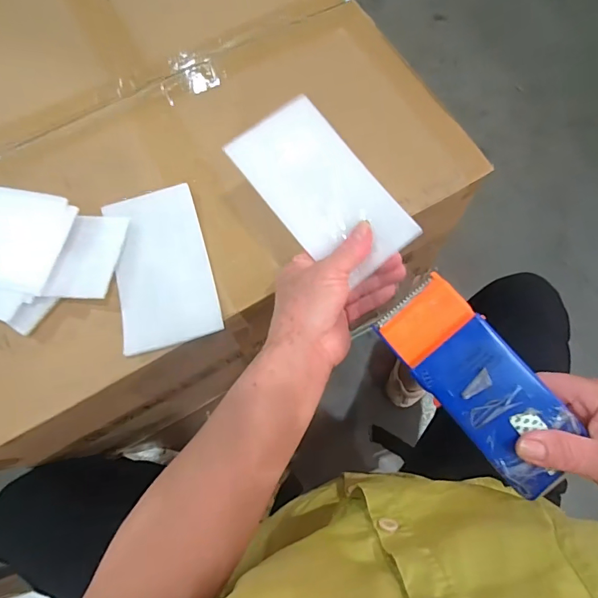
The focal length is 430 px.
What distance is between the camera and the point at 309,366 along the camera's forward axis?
0.915ft

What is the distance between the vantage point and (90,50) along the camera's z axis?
0.474 metres

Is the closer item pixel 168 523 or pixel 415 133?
pixel 168 523

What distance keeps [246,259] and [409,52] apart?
1.165m

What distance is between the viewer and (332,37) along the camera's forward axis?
45.4 centimetres

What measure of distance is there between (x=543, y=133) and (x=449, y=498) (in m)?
1.032

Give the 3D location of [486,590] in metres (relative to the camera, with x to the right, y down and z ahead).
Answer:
(0.089, 0.137, 0.199)

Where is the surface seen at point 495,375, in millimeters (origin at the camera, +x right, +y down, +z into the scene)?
(123, 48, 260)

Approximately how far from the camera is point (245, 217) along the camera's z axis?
40.1cm

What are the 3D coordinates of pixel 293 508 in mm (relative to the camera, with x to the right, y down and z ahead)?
(-3, 172, 359)

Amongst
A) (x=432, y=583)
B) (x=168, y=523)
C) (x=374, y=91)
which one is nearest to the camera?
(x=432, y=583)

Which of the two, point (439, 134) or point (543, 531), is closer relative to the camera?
point (543, 531)

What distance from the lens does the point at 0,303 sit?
1.158 ft

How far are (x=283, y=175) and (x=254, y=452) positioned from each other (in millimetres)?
198

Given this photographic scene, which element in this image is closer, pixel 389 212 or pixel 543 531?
pixel 543 531

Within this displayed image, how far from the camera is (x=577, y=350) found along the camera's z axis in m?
0.923

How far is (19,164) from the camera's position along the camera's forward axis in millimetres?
436

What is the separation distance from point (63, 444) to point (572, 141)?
1.158 meters

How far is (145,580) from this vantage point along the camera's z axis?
9.63 inches

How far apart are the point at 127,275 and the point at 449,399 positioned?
0.916 feet

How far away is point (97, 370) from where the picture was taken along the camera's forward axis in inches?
14.23

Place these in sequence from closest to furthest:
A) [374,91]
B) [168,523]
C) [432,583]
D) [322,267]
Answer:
[432,583] < [168,523] < [322,267] < [374,91]

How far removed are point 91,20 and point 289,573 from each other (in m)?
0.565
